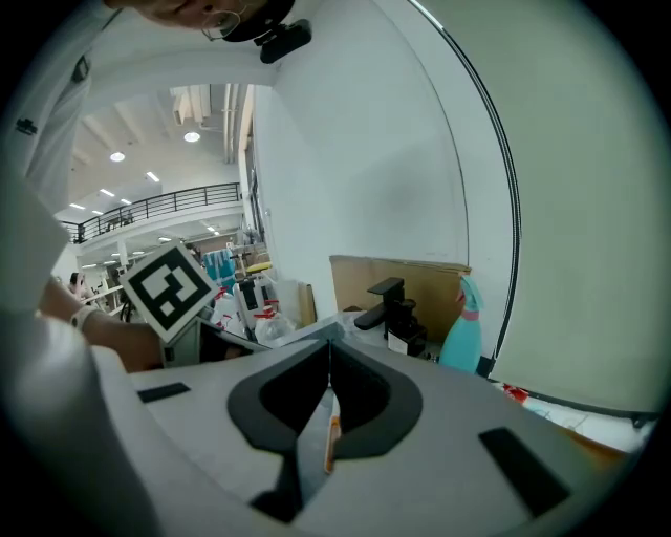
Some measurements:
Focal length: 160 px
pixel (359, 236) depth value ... 602 millimeters
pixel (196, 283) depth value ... 108 millimeters
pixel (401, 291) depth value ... 374 millimeters
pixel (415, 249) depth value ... 418 millimeters
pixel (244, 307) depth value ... 1193 millimeters
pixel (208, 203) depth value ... 4110 millimeters
